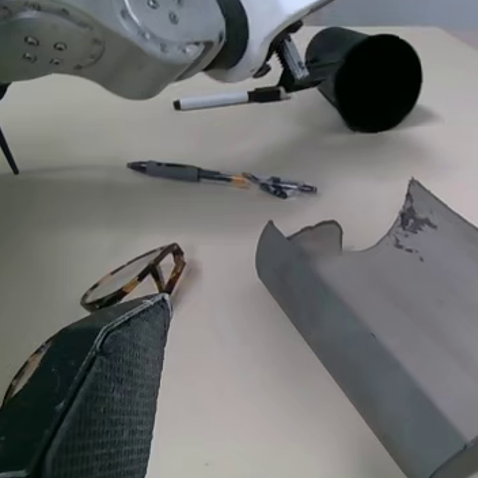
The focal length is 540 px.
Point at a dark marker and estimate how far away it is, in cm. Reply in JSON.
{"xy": [217, 174], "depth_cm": 37.9}
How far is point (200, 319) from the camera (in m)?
0.27
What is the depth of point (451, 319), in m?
0.28
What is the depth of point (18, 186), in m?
0.36
